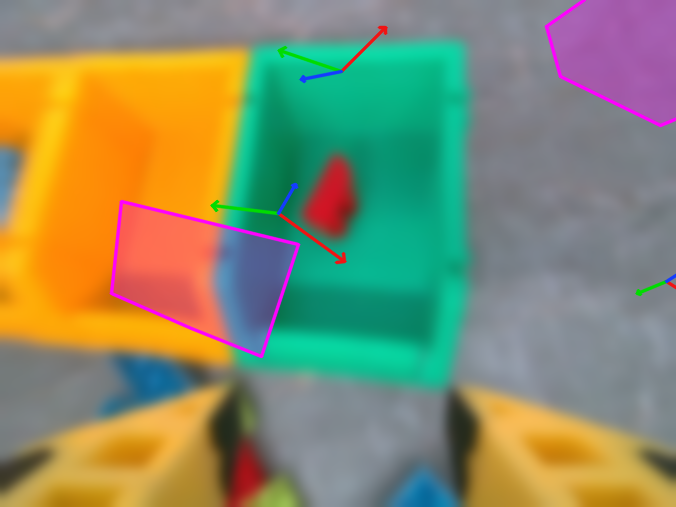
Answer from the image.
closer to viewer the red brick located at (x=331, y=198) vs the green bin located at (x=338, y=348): The green bin
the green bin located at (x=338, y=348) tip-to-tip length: 18.2 cm
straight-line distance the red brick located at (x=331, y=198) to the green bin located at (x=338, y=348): 9.1 cm
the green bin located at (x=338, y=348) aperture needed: 12.0 cm
